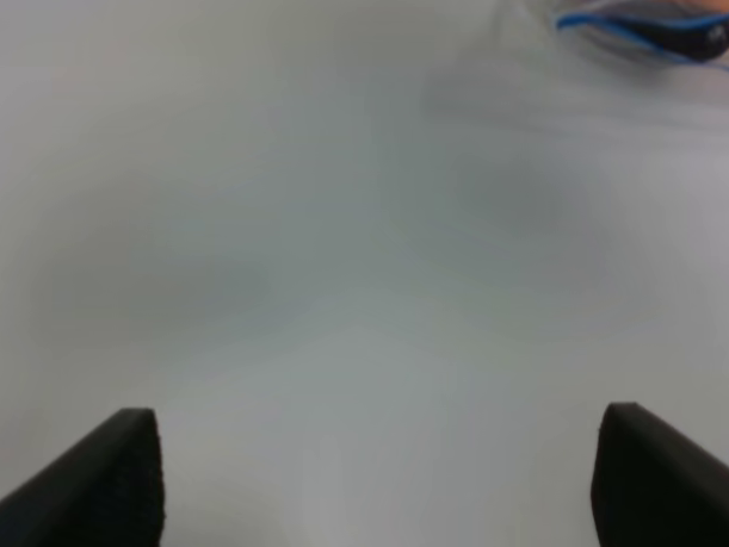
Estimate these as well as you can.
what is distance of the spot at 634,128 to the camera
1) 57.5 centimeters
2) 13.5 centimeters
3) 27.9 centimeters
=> 1)
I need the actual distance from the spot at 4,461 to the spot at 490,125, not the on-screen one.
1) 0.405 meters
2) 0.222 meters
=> 1)
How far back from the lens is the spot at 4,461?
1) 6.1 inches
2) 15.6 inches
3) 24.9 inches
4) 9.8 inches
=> 2)
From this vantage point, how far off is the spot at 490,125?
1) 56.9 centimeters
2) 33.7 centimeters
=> 1)
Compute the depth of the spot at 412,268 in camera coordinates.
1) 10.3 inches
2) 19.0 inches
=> 2)
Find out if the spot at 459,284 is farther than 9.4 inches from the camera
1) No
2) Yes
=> 2)
